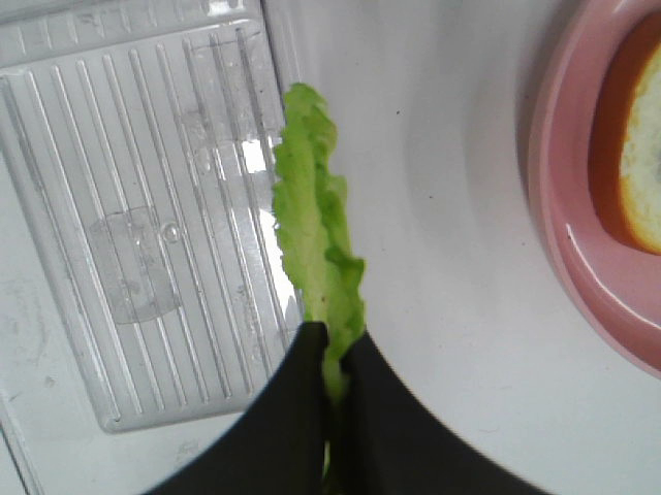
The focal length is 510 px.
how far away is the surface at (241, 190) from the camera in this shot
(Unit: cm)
22cm.
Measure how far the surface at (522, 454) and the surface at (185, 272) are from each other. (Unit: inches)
7in.
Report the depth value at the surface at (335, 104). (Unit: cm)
21cm.
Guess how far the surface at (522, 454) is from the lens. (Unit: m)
0.25m.
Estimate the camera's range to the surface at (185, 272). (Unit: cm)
23cm.
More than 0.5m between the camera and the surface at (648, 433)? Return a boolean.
False
